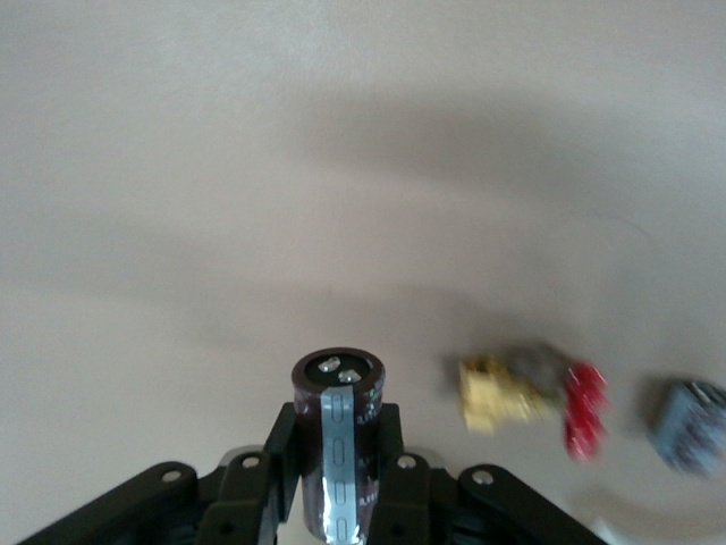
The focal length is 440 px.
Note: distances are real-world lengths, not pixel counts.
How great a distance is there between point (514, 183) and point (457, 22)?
0.261 feet

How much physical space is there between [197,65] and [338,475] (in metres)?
0.192

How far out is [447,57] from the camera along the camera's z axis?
0.202 m

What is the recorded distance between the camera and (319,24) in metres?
0.199

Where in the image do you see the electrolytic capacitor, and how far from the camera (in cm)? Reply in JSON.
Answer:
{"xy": [337, 380], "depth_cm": 13.8}

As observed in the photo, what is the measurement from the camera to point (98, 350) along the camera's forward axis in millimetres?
273

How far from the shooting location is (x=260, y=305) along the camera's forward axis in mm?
256

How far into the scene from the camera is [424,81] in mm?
206

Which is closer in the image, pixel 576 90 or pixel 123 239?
pixel 576 90

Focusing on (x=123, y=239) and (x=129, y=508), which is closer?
(x=129, y=508)

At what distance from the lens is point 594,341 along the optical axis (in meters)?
0.254

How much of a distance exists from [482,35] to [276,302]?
17.2 centimetres

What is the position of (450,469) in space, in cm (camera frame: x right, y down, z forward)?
(5.7, 13.0, 29.6)

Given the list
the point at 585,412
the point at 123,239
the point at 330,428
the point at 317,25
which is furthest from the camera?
the point at 123,239

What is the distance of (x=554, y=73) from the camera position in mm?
203

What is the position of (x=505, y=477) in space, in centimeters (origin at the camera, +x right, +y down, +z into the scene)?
(3.5, 5.0, 11.0)

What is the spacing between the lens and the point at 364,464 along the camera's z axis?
14.0cm

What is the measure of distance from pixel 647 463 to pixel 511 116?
24.3cm
